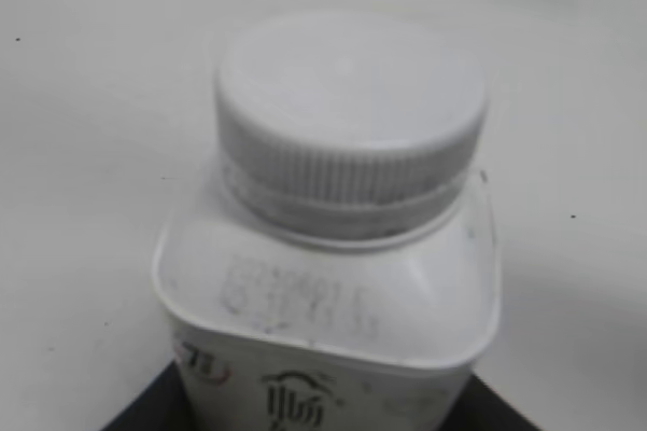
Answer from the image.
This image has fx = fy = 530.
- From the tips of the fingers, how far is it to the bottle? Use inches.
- About 1.7 inches.
